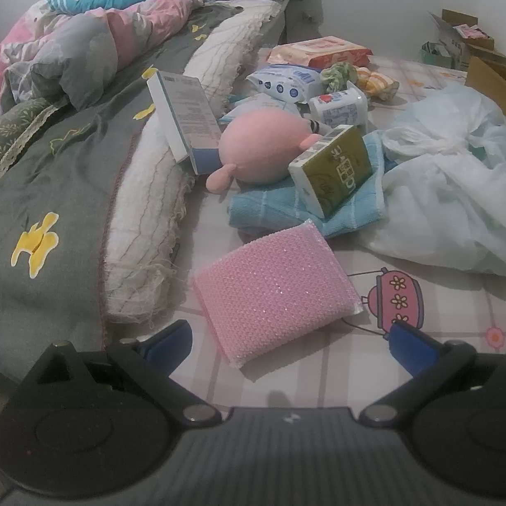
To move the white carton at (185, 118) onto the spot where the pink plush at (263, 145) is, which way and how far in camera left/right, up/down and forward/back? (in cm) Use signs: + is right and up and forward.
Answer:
[8.8, -4.5, -2.4]
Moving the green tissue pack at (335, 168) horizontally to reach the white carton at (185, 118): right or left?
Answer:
left
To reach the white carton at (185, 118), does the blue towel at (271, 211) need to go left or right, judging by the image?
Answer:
left
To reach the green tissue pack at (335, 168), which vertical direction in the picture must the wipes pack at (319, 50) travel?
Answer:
down
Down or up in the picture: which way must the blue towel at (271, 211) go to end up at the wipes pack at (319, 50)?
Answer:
up
